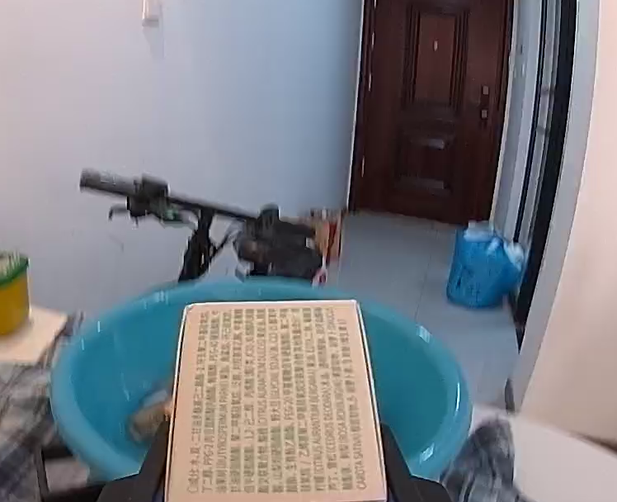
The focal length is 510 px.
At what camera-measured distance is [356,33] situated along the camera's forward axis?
370.6 cm

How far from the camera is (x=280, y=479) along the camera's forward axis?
0.279 feet

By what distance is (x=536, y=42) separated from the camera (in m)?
2.746

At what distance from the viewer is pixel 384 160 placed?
4135mm

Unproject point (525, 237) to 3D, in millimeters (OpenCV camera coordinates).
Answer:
(1243, -100, 2724)

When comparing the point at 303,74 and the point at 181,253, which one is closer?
the point at 181,253

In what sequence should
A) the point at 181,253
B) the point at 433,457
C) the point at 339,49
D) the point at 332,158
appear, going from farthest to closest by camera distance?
the point at 332,158 → the point at 339,49 → the point at 181,253 → the point at 433,457

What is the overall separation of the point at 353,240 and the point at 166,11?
7.980ft

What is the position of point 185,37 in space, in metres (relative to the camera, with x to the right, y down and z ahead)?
(-0.383, -0.698, 1.510)

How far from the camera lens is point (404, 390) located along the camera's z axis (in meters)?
0.449

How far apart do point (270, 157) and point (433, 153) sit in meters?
2.006

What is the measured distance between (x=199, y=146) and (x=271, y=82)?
0.693 m

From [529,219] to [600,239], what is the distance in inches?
54.94

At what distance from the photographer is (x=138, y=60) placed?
1.306 meters

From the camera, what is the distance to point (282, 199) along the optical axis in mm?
2675

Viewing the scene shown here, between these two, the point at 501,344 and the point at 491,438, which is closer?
the point at 491,438

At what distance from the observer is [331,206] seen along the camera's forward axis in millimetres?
3732

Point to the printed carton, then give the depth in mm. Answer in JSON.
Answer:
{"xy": [277, 413], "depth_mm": 94}
